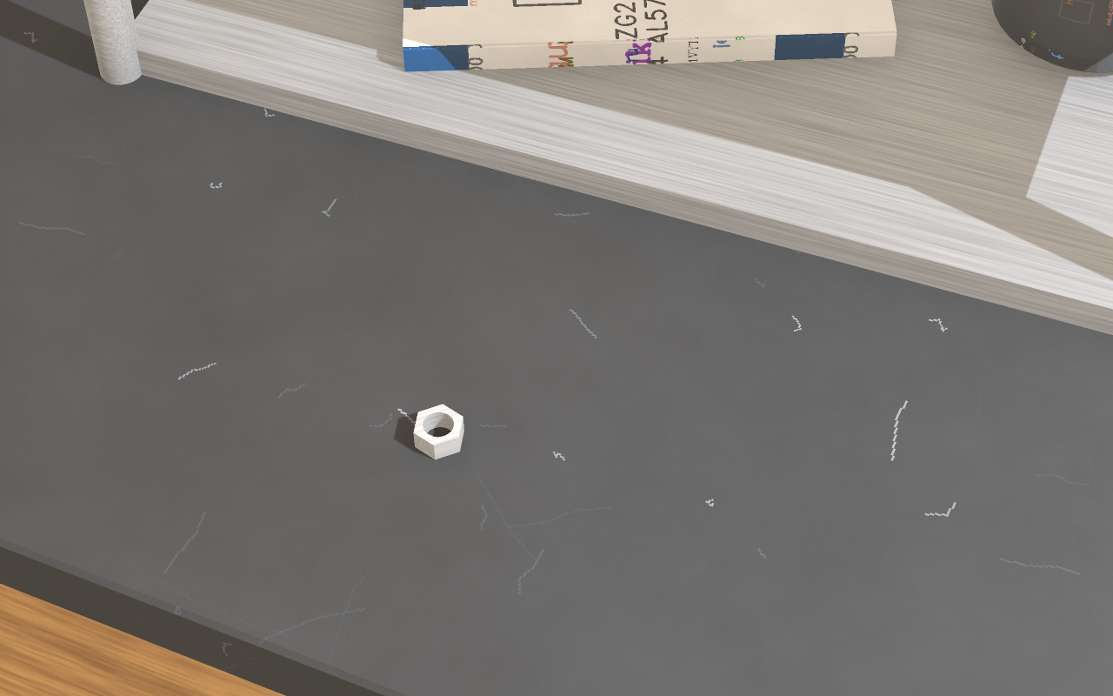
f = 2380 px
Across, is the nut bigger than 0.03 m?
Options: No | Yes
No
